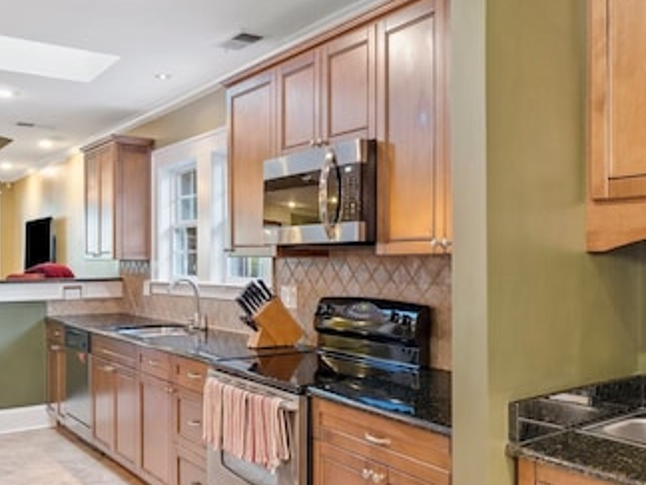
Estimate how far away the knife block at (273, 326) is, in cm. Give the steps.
Edges: (251, 334), (304, 333)
Physical span ≈ 27.4 cm
Span in the image = √((304 - 251)² + (334 - 333)²) = 53 px
Focal length ≈ 680 px
Depth = focal length × physical span / span in the image = 680 × 27.4 / 53 = 351.5 cm
